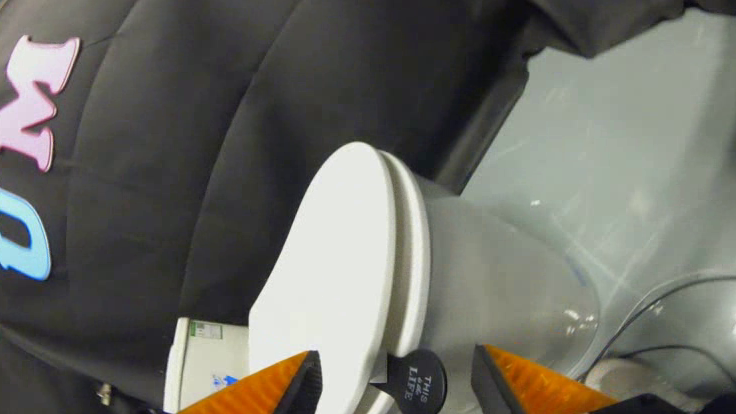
<question>distance between the point at (656, 94) and the point at (327, 43)? Measure in mm.</question>
<answer>The point at (656, 94) and the point at (327, 43) are 570 millimetres apart.</answer>
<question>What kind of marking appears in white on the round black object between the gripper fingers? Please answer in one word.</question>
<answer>Lettering</answer>
<question>In three-dimensional space, how far apart are the grey floor at (625, 139) and the black cloth wall at (226, 98)? Measure in mm.</question>
<answer>As the crow flies, the grey floor at (625, 139) to the black cloth wall at (226, 98) is 684 millimetres.</answer>
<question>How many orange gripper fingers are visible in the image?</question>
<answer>There are two orange gripper fingers visible.</answer>
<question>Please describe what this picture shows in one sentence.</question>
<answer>The picture, which appears turned on its side, shows a white toilet with its lid closed standing on a grey floor in front of black fabric, with a gripper holding a round black object with lettering on it.</answer>
<question>How do the grey floor at (625, 139) and the point at (559, 193) compare, which is closer to the camera?</question>
<answer>Comparing the grey floor at (625, 139) and the point at (559, 193), the smaller distance from the camera belongs to the grey floor at (625, 139).</answer>
<question>By how much does the camera's distance to the black cloth wall at (226, 98) exceed its distance to the point at (567, 87)? Measure in mm.</question>
<answer>Seen from the camera, the black cloth wall at (226, 98) lies further off than the point at (567, 87) by about 78 millimetres.</answer>
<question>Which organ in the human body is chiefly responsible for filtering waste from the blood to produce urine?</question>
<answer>The kidneys are chiefly responsible for filtering waste from the blood to produce urine.</answer>
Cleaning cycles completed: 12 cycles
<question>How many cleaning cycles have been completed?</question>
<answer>A total of 12 cleaning cycles have been completed.</answer>
